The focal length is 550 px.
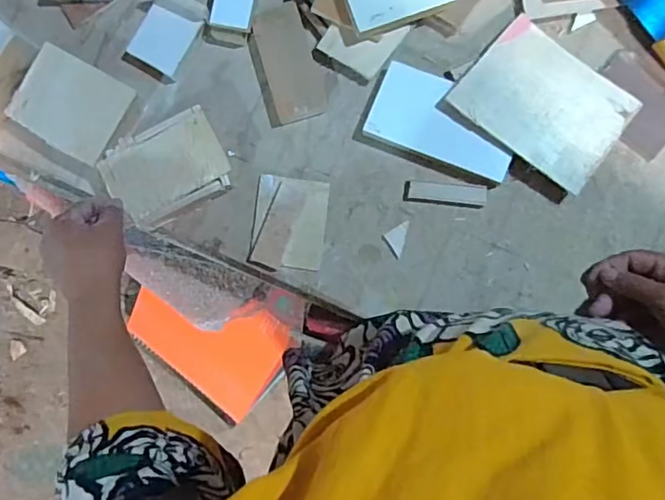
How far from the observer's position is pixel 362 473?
0.228 metres

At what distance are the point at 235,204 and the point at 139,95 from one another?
0.527 feet

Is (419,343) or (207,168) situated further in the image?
(207,168)

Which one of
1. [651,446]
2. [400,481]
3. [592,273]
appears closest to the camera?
[400,481]

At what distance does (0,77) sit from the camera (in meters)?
0.539

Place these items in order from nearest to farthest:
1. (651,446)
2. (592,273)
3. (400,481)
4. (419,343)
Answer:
1. (400,481)
2. (651,446)
3. (419,343)
4. (592,273)

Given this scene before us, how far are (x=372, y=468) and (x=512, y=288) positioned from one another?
1.153 feet

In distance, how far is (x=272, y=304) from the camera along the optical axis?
898 mm

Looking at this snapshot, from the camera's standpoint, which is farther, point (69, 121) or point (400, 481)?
point (69, 121)

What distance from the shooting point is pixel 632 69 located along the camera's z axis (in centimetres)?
53.0

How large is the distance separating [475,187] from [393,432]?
1.140 feet

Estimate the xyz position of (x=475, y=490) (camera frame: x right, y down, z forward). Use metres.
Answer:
(0.053, 0.089, 0.219)

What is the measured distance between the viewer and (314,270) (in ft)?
1.826

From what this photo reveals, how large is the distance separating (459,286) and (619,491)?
0.328 metres

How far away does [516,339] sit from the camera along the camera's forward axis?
35.7 cm

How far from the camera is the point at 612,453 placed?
23.5 centimetres

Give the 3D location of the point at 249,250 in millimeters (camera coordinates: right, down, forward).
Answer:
(-87, -1, 564)

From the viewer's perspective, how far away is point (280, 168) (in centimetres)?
56.5

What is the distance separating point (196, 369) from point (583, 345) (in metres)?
1.019

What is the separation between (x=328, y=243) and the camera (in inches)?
21.92

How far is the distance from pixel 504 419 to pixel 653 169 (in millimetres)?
398

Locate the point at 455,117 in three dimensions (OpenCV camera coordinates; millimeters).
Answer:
(118, -129, 528)

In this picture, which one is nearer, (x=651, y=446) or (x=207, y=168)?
(x=651, y=446)
